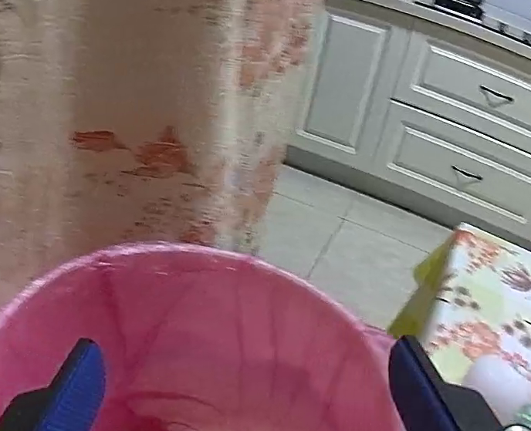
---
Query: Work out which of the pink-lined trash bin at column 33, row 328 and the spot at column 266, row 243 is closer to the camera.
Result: the pink-lined trash bin at column 33, row 328
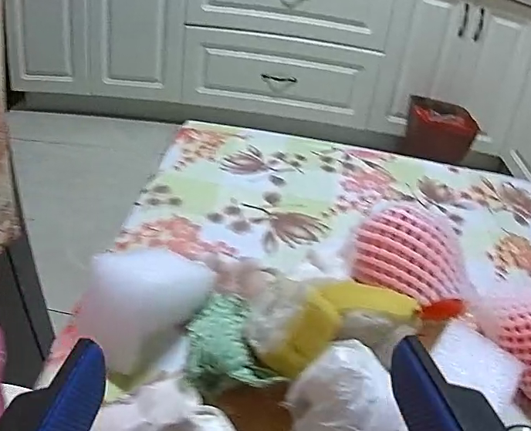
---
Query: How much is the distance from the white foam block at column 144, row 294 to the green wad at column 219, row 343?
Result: about 5.5 cm
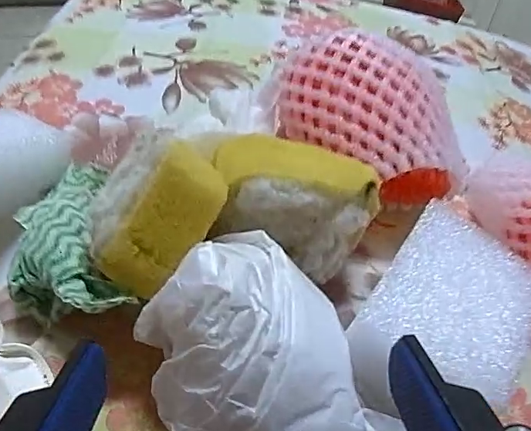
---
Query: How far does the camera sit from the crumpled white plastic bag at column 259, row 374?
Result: about 12.0 cm
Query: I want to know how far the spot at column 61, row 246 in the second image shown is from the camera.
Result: about 124.8 cm
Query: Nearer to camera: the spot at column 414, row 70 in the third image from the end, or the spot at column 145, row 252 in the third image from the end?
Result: the spot at column 145, row 252 in the third image from the end
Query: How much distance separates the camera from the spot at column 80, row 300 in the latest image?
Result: about 14.8 cm
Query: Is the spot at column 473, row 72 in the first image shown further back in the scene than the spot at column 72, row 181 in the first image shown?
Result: yes
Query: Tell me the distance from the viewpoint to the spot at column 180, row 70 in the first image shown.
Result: about 30.4 cm
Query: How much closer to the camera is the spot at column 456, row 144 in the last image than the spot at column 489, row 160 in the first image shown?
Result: 141.6 cm
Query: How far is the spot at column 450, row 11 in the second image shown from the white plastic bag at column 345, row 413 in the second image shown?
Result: about 167.0 cm
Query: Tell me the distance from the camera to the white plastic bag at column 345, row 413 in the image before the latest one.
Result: about 22.2 cm
